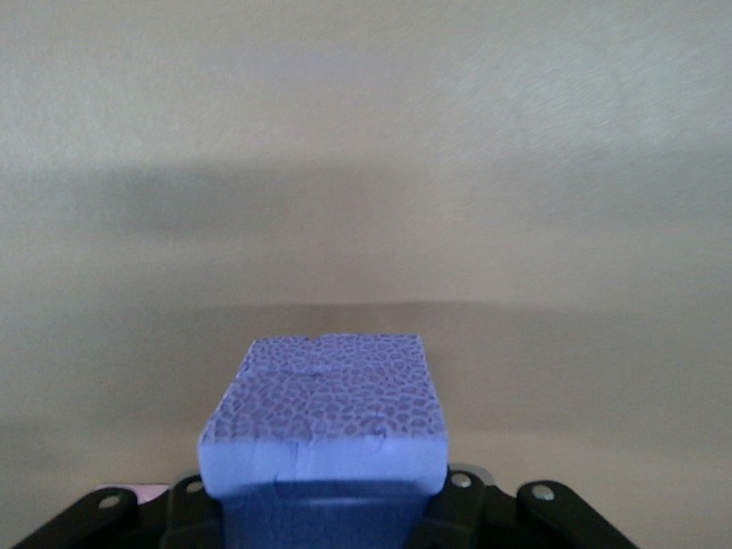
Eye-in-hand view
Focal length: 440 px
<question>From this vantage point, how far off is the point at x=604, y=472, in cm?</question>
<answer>22.7</answer>
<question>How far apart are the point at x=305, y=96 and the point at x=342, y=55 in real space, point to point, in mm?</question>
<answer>22</answer>
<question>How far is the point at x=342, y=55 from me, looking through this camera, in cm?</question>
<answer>18.0</answer>
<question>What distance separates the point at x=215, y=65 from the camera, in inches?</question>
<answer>7.2</answer>
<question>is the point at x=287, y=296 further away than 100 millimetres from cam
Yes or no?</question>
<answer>Yes.</answer>
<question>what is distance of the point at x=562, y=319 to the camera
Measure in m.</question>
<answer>0.206</answer>
